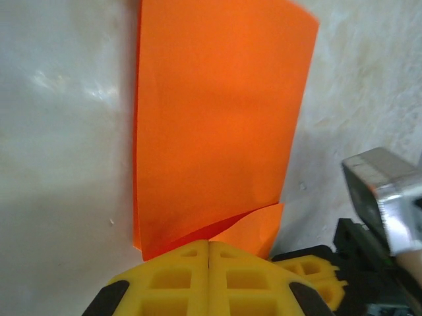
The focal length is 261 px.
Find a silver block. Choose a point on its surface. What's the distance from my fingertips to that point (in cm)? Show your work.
Where the fingertips would meet: pixel (209, 254), depth: about 9.4 cm
Silver block: pixel (385, 190), depth: about 11.4 cm
Ahead = object depth - fingertip depth = 11.4 - 9.4 = 2.0 cm
Right of the fingertips: about 7.8 cm
Down from the fingertips: about -2.1 cm
Distance = sqrt(ahead^2 + right^2 + down^2) = sqrt(2.0^2 + 7.8^2 + (-2.1)^2) = 8.3 cm
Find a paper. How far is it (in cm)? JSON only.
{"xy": [217, 119], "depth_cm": 10.8}
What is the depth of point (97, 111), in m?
0.077
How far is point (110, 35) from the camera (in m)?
0.074
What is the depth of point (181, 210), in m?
0.106
